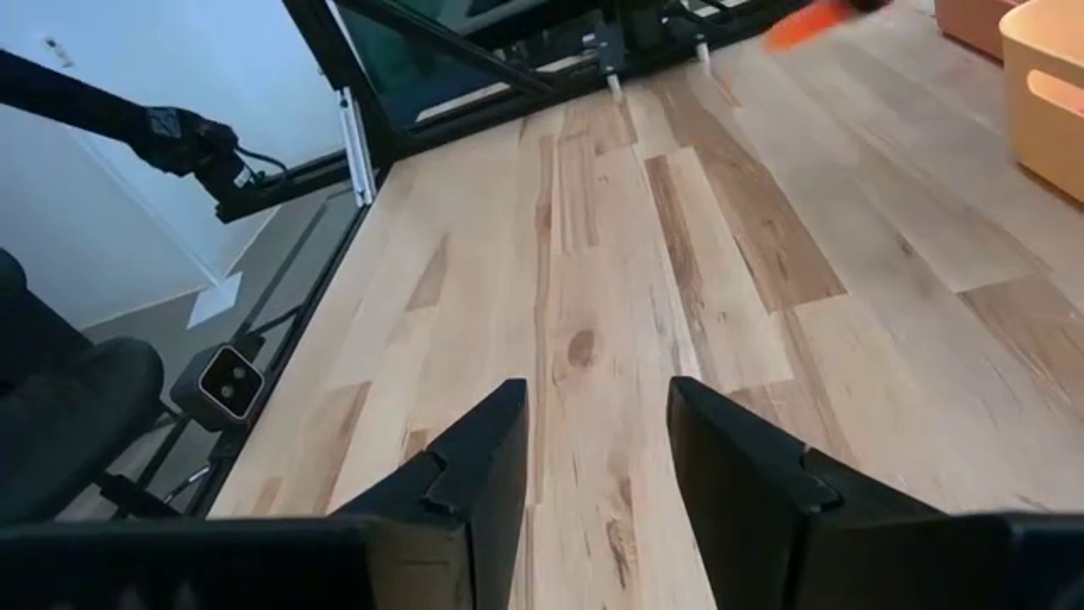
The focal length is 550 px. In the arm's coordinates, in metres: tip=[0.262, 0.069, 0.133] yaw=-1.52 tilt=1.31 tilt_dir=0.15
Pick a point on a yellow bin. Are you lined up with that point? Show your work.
Yellow bin: at (1047, 100)
Where the gripper would land, going straight down: below the image
Offset right in the image ~ 0.224 m
Offset up in the image ~ 0.207 m
Image right, in the arm's axes = (cos(yaw), sin(yaw)) = (cos(-1.52), sin(-1.52)) = (0.051, -0.999)
Image up, in the arm's axes = (-sin(yaw), cos(yaw)) = (0.999, 0.051)
Move = offset right * image right + offset up * image up = 0.224 * (0.051, -0.999) + 0.207 * (0.999, 0.051) = (0.218, -0.213) m
Goal = tip + move = (0.262, 0.069) + (0.218, -0.213) = (0.480, -0.144) m
Length of the move = sqrt(0.218**2 + (-0.213)**2) = 0.305 m
Lined up (within 0.02 m)? 0.305 >= 0.02, so no
